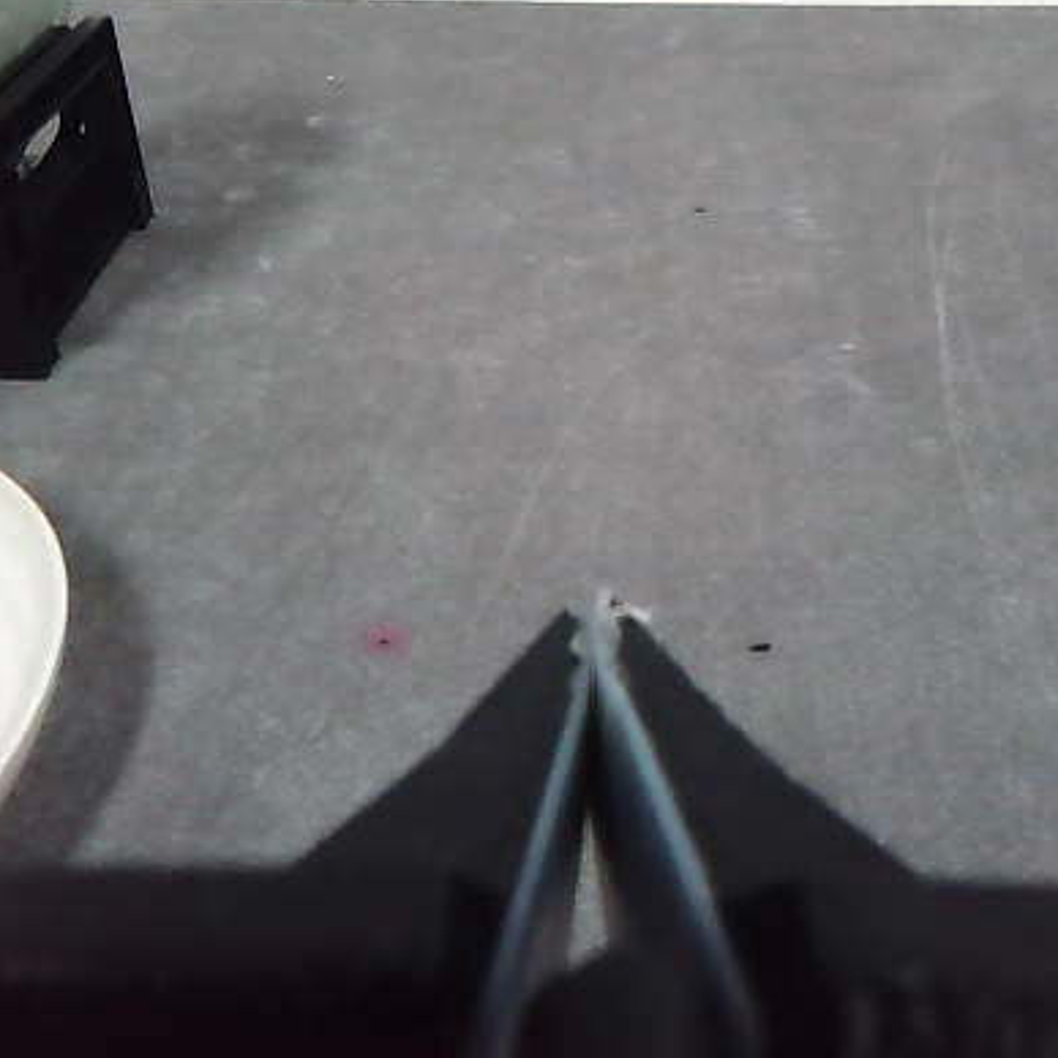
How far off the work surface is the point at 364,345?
about 0 cm

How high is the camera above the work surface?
about 21 cm

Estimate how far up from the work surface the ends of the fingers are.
about 12 cm

